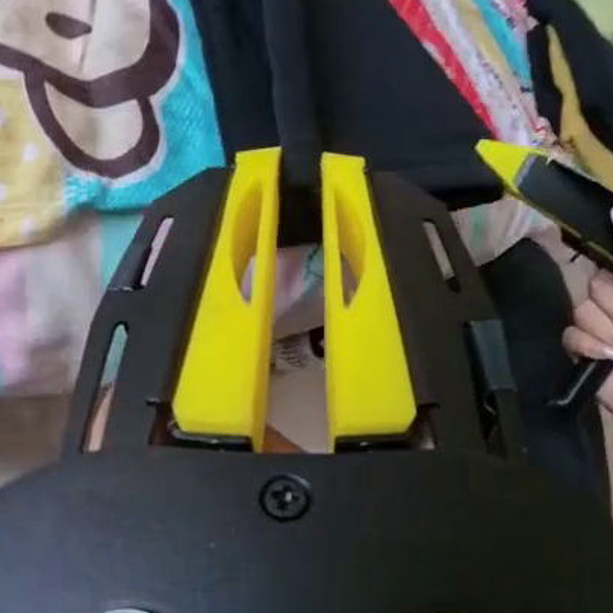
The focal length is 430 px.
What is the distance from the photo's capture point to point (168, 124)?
0.20 m

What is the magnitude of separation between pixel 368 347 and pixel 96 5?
0.783 ft

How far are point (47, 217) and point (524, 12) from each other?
1.15 metres

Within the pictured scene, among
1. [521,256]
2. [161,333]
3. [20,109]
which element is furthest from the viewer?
[521,256]

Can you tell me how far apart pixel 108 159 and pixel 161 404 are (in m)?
0.15

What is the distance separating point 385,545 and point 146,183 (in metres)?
0.18

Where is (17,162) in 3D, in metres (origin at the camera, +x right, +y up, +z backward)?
(-0.127, 0.054, -0.154)

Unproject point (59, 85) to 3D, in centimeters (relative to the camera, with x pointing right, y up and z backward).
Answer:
(-12.1, 9.7, -16.4)

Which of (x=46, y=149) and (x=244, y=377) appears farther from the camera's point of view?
(x=46, y=149)

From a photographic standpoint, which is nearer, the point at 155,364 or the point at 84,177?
the point at 155,364

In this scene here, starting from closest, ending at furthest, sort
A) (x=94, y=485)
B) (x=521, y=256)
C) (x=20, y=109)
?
(x=94, y=485) → (x=20, y=109) → (x=521, y=256)

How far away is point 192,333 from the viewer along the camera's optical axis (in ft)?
0.26

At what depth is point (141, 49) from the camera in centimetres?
19.3

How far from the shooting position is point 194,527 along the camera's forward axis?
54 millimetres

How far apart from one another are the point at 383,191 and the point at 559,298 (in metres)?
0.47

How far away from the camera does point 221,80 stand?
219 millimetres

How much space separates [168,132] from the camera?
19.8 centimetres

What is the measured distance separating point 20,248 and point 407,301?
0.17 meters

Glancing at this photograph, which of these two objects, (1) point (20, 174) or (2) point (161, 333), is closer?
(2) point (161, 333)

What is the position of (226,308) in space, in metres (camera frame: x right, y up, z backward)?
(-0.015, -0.001, -0.083)

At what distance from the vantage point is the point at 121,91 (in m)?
0.18

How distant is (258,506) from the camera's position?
56mm

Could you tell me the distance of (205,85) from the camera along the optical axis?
0.22 meters
